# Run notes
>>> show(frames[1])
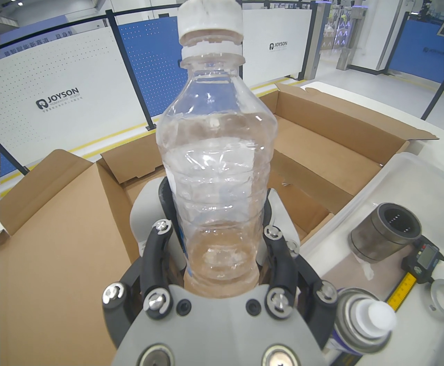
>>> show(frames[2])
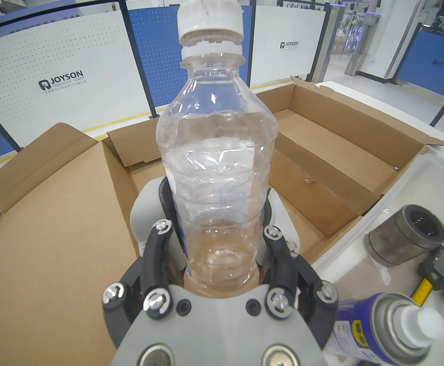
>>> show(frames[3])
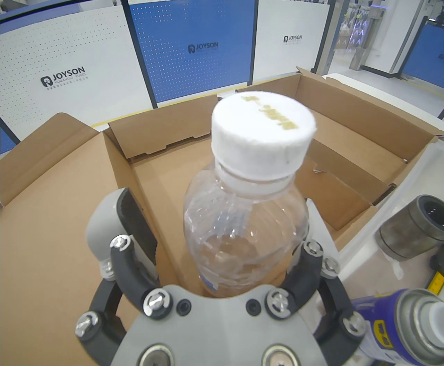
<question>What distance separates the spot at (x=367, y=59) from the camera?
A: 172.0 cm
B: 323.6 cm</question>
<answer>B</answer>
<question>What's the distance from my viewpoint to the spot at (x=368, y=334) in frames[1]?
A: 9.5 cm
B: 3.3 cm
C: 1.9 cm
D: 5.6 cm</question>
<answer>A</answer>
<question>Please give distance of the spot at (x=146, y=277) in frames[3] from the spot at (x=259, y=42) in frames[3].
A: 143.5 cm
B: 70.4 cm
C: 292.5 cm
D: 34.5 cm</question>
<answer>C</answer>
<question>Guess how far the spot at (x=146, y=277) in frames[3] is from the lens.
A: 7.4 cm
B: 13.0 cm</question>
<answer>A</answer>
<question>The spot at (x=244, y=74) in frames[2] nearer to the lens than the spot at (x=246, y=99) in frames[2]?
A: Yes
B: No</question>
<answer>B</answer>
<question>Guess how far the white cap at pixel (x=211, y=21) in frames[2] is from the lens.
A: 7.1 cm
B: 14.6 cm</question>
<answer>A</answer>
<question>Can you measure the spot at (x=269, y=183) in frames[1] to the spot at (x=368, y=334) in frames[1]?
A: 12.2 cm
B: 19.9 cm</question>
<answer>B</answer>
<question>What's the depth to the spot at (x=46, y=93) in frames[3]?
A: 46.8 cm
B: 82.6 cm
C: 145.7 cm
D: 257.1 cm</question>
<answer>C</answer>
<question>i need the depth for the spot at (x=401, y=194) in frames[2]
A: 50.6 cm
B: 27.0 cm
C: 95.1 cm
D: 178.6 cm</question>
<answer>B</answer>
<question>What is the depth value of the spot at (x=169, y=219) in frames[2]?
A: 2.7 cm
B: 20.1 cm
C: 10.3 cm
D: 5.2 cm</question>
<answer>C</answer>
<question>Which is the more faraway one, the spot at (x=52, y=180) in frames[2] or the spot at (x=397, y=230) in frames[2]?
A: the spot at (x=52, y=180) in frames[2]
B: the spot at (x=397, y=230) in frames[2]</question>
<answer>A</answer>
